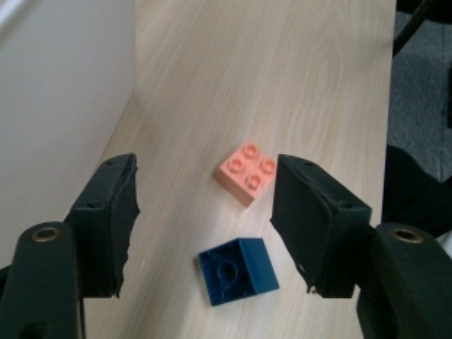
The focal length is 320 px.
the dark blue plastic brick at pixel (237, 266) grip opening: 4.0 centimetres
